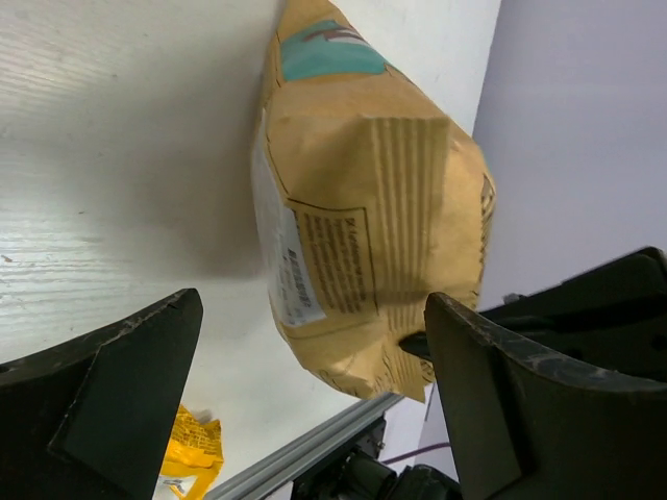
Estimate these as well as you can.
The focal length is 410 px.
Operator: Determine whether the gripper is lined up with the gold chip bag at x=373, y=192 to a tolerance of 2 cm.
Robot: No.
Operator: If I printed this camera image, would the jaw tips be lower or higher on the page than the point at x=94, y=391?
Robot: Higher.
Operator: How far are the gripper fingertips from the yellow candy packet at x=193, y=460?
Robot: About 181 mm.
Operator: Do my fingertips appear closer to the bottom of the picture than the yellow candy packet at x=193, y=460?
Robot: No.
